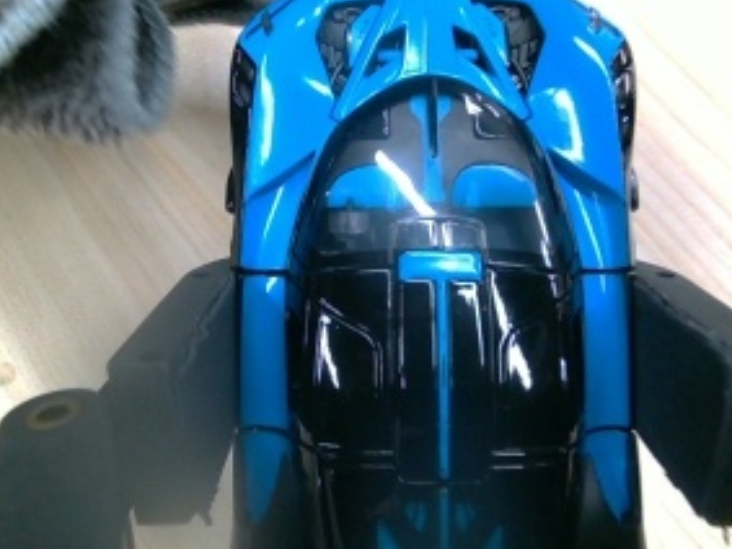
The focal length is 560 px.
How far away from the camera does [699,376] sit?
0.218 feet

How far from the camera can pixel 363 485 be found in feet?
0.240

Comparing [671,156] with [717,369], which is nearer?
[717,369]

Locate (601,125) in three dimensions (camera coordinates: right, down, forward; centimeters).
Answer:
(3.4, -2.1, 8.0)

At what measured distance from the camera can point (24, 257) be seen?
0.162 m

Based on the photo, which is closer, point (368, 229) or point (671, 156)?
point (368, 229)

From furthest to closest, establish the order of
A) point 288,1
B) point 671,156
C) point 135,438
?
point 671,156, point 288,1, point 135,438

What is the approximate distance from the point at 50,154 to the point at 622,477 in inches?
6.88

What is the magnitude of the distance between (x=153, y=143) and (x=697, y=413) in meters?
0.159

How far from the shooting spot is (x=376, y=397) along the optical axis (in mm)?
72

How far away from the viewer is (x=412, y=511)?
7.2 centimetres

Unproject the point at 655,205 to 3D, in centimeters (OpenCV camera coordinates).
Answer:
(8.6, -2.0, 16.5)

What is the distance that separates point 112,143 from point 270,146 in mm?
114

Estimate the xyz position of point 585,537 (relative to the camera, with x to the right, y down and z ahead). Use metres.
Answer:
(0.029, 0.035, 0.074)

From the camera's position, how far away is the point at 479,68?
0.268 feet

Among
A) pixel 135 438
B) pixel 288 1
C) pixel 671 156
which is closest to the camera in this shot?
pixel 135 438

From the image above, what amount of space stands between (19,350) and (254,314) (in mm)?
110

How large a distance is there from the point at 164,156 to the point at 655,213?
0.487ft

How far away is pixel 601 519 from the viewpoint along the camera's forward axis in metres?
0.075

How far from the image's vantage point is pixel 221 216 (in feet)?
0.543

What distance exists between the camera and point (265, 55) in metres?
0.083

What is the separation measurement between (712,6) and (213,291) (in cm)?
19.8
